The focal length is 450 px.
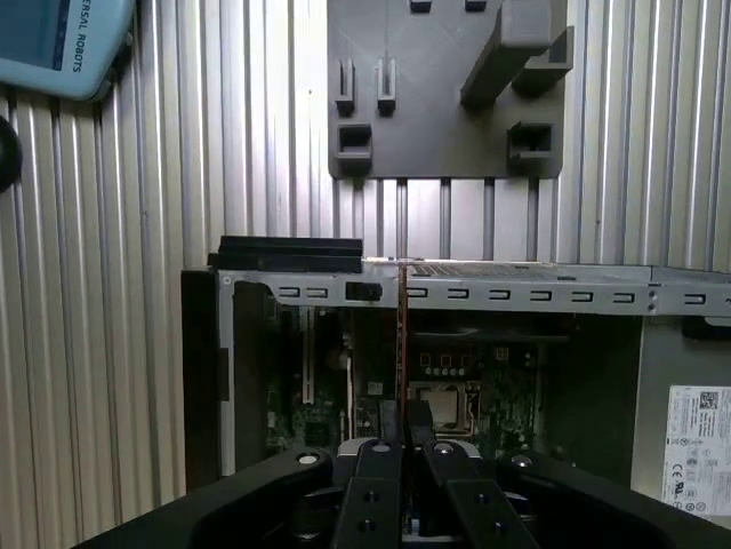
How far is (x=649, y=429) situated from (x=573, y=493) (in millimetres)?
213

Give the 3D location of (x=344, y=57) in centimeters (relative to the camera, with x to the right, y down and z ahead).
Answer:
(-1.9, -19.3, 39.2)

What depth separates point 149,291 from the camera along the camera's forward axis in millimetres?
421

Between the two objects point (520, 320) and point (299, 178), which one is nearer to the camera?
point (520, 320)

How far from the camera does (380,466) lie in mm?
105

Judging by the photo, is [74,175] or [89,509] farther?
[89,509]

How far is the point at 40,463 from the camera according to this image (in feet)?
1.447

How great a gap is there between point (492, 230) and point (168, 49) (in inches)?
13.18

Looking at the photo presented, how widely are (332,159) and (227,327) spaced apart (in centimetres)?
20.2

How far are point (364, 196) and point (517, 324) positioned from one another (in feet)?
0.659

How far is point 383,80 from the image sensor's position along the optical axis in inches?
14.83

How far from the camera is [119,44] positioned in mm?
373

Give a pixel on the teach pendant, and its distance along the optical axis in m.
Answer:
(57, 45), 0.372 m

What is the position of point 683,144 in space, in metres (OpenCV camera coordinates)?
(0.281, -0.119, 0.395)

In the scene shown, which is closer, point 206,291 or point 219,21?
point 206,291

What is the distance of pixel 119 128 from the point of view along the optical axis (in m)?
0.410

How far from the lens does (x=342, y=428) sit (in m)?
0.412

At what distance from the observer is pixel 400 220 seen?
409mm
